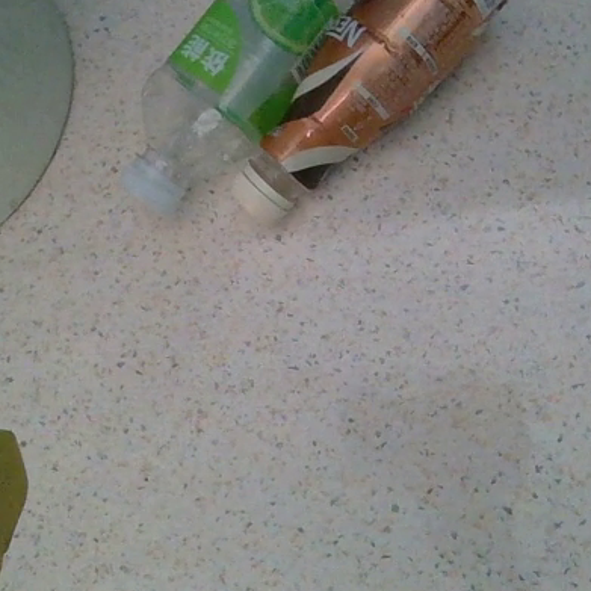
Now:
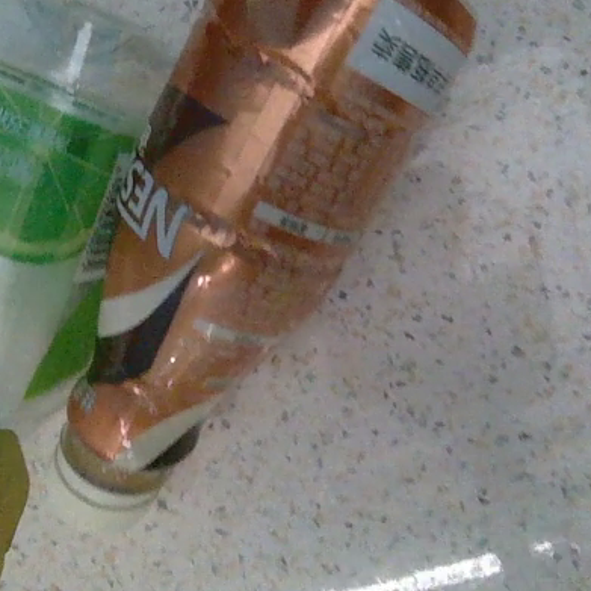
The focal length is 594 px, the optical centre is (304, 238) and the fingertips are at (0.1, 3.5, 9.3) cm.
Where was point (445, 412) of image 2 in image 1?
[458, 208]
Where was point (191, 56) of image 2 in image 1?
out of view
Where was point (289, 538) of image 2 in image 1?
[349, 268]
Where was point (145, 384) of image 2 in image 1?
[314, 119]
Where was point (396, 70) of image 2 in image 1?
out of view
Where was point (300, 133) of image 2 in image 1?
[426, 2]
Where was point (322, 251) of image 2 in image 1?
[421, 64]
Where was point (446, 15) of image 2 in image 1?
out of view
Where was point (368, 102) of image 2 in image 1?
out of view
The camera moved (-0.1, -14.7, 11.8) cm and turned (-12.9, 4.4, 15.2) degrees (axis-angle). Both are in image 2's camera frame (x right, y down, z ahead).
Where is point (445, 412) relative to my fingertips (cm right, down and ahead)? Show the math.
Same point in image 1: (458, 208)
Lens distortion: small
Without the rotation = (458, 208) rotated by (12.9, -4.4, -15.2) degrees = (385, 38)
Parallax in y = 38 - 412 = -374 px
Pixels from centre = 38 - 238 = -200 px
Depth = (focal length · move down - pixels from centre · move ahead) / parallax = (594 · (-14.7) - (-200) · 11.8) / (-374) = (-8731.8 - (-2360)) / (-374) = -6371.8 / (-374) = 17.0 cm
Right of the camera = (x - centre x) · depth / focal length = (445 - 304) · 17.0 / 594 = 4.0 cm
Down from the camera = (y - centre y) · depth / focal length = (412 - 238) · 17.0 / 594 = 5.0 cm
Offset = (right, down, depth) - fingertips = (4.0, 5.0, 17.0) - (0.1, 3.5, 9.3) = (3.9, 1.5, 7.7) cm
If I closed now, would that point be between the fingertips? no
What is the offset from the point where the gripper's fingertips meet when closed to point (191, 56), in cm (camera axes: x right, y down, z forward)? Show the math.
Same point in image 1: out of view, so can't triangulate
Estimated depth ≈ 12.4 cm
Right of the camera = (x - centre x) · depth / focal length = (191 - 304) · 12.4 / 594 = -2.4 cm
Down from the camera = (y - centre y) · depth / focal length = (56 - 238) · 12.4 / 594 = -3.8 cm
Offset = (right, down, depth) - fingertips = (-2.4, -3.8, 12.4) - (0.1, 3.5, 9.3) = (-2.5, -7.3, 3.1) cm
If I closed now, would that point be between the fingertips? no
